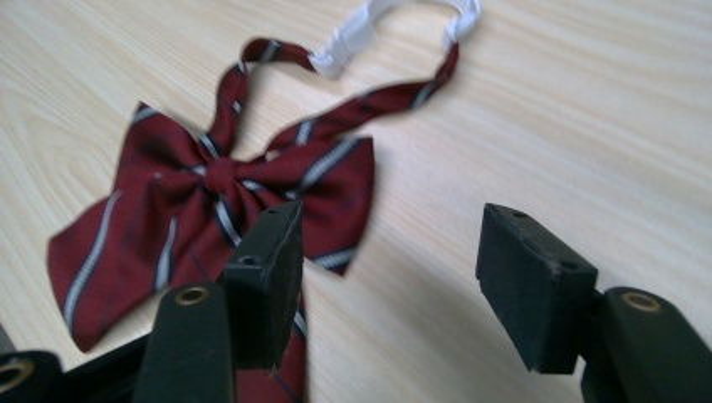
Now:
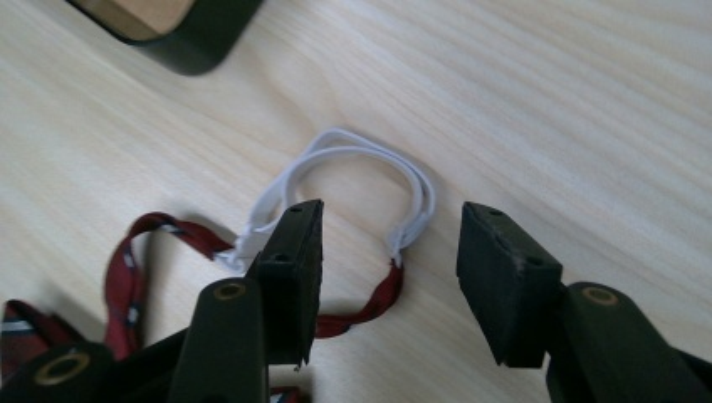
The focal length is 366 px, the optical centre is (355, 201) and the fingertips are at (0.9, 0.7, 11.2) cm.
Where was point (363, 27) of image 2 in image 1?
out of view
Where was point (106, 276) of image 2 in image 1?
[221, 77]
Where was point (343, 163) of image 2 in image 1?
[408, 8]
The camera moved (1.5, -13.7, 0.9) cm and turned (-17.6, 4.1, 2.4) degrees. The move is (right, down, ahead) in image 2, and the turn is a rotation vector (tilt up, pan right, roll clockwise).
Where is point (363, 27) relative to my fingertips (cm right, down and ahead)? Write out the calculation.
Same point in image 1: out of view, so can't triangulate
Depth by eye ≈ 14.4 cm
Right of the camera = (x - centre x) × depth / focal length = (363 - 355) × 14.4 / 366 = 0.3 cm
Down from the camera = (y - centre y) × depth / focal length = (27 - 201) × 14.4 / 366 = -6.8 cm
Offset = (right, down, depth) - fingertips = (0.3, -6.8, 14.4) - (0.9, 0.7, 11.2) = (-0.6, -7.5, 3.2) cm
Would closing now pinch that exact spot? no
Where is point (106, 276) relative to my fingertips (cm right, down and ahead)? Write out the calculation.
Same point in image 1: (221, 77)
Lens distortion: small
With the camera's turn undone = (221, 77) rotated by (17.6, -4.1, -2.4) degrees = (154, -67)
Shift in y = -67 - 276 = -343 px
Pixels from centre = -67 - 201 = -268 px
Depth = (focal length × move down - pixels from centre × move ahead) / shift = (366 × (-13.7) - (-268) × 0.9) / (-343) = (-5014.2 - (-241.2)) / (-343) = -4773 / (-343) = 13.9 cm
Right of the camera = (x - centre x) × depth / focal length = (106 - 355) × 13.9 / 366 = -9.5 cm
Down from the camera = (y - centre y) × depth / focal length = (276 - 201) × 13.9 / 366 = 2.8 cm
Offset = (right, down, depth) - fingertips = (-9.5, 2.8, 13.9) - (0.9, 0.7, 11.2) = (-10.4, 2.1, 2.7) cm
Would closing now pinch that exact spot? no
